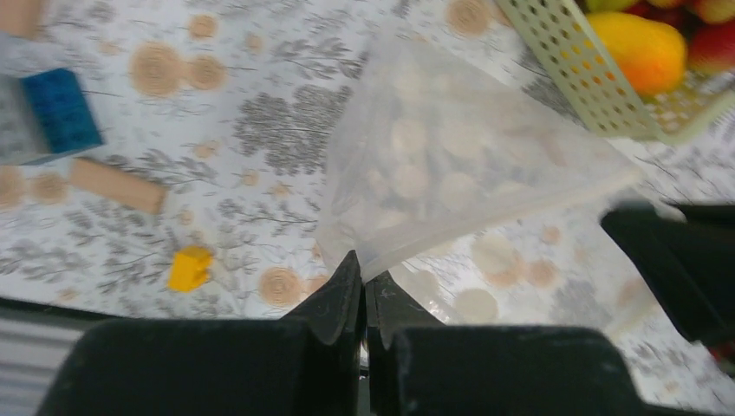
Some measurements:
In this picture, how far from the camera is the spot at <152, 184> in cm? 32.6 cm
Measure the straight-line distance from the spot at <152, 184> to the spot at <588, 100>. In cm, please. 38.9 cm
Report the depth value at the spot at <289, 194>. In cm, please. 34.2 cm
Tell me the distance from the viewpoint to the spot at <673, 48>. In cm, please. 29.0 cm
